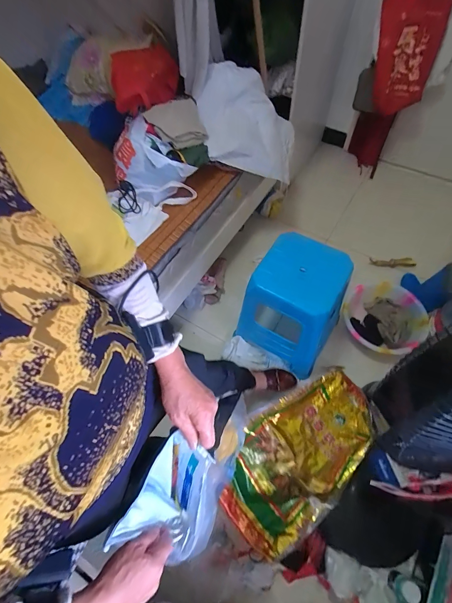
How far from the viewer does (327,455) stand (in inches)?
44.77

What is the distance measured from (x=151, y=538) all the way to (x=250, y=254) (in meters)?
1.439

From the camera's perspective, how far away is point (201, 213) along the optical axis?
1.215 m

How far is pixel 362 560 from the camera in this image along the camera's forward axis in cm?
103.7

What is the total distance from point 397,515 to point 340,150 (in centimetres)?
227.3

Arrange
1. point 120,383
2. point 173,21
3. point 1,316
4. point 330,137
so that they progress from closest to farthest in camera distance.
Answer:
point 1,316 → point 120,383 → point 173,21 → point 330,137

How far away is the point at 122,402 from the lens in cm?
29.1

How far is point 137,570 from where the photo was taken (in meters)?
0.403

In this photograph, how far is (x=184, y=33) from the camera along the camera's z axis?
1.214m

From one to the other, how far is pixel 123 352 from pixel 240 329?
3.328 ft

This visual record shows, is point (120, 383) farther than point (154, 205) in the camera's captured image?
No

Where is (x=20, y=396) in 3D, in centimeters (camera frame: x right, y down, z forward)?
(-13.9, 6.4, 20.3)

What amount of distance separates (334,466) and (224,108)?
1.514 metres

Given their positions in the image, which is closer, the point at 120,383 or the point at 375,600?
the point at 120,383

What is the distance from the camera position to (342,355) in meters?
1.363

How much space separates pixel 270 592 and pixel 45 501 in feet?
3.723

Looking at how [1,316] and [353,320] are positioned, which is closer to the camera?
[1,316]

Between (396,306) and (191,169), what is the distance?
3.677 ft

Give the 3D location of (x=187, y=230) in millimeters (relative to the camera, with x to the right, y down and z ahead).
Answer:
(-151, -282, 1198)

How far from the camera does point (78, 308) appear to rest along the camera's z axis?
0.244 m

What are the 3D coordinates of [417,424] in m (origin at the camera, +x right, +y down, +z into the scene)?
(0.204, 0.131, 0.321)

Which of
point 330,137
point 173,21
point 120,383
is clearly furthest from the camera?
point 330,137

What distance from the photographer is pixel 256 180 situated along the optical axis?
1.411 metres
